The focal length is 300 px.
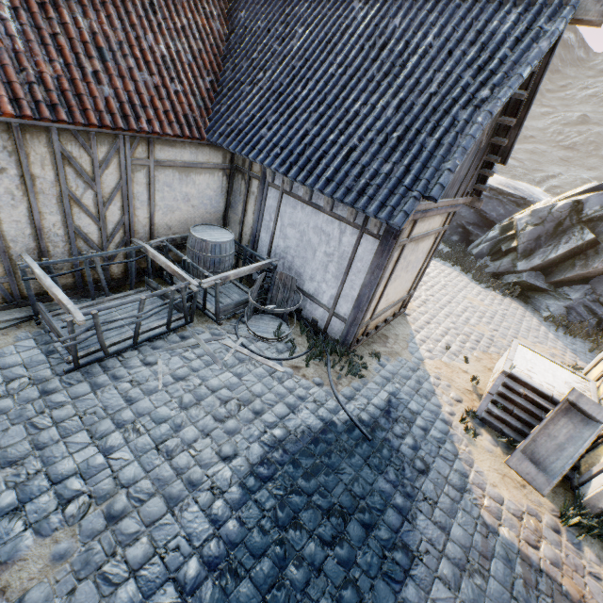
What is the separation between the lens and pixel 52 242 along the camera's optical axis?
16.2ft

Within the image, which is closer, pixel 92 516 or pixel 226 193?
pixel 92 516

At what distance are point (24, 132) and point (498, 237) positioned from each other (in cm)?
1506

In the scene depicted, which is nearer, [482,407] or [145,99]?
[145,99]

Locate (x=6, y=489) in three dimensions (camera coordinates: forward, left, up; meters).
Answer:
(3.09, 3.03, -1.93)

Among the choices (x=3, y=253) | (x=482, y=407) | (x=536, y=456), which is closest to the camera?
(x=3, y=253)

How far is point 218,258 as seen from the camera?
20.9ft

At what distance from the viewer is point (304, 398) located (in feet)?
16.4

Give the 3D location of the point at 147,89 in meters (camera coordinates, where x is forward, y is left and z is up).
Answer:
(5.16, 2.63, 3.62)

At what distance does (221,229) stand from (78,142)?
2.86 metres

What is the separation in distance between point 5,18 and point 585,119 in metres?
77.3

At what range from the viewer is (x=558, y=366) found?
639cm

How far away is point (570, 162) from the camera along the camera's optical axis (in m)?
44.2

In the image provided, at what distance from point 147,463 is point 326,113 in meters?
5.70

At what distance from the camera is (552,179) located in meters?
39.3

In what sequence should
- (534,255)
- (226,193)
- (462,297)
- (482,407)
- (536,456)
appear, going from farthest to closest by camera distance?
(534,255) > (462,297) > (226,193) > (482,407) > (536,456)

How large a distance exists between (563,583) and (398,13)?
27.9 ft

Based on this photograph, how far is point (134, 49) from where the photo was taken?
5.12m

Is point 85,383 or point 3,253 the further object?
point 3,253

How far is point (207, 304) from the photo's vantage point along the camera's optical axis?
6137 millimetres

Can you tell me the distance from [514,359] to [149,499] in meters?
6.80

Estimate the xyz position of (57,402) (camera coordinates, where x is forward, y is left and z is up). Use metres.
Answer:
(3.94, 3.20, -1.32)

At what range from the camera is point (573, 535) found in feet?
13.7
